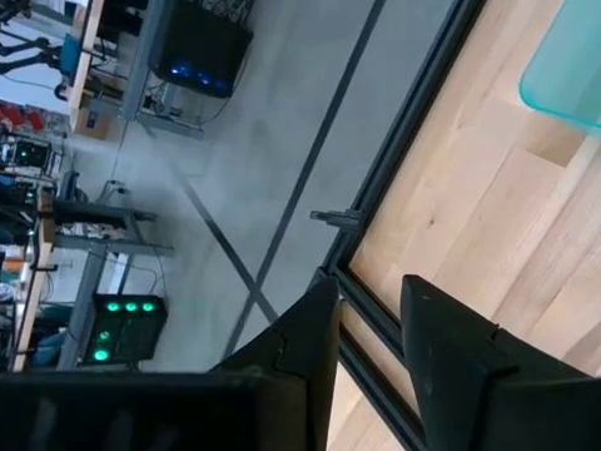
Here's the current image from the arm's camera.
Comparing the surface at (385, 189) and the surface at (61, 78), the smaller distance from the camera belongs to the surface at (385, 189).
Along the camera's viewing axis, the surface at (369, 142) is 1.69 metres out.
Of the surface at (208, 276) and the surface at (231, 351), the more distant from the viewpoint is the surface at (208, 276).
The surface at (549, 212) is at a depth of 0.29 metres.
Seen from the camera, the surface at (334, 68) lies at a depth of 1.96 metres.
The vector from the surface at (231, 351) to the surface at (61, 78) has a length of 2.09 metres.
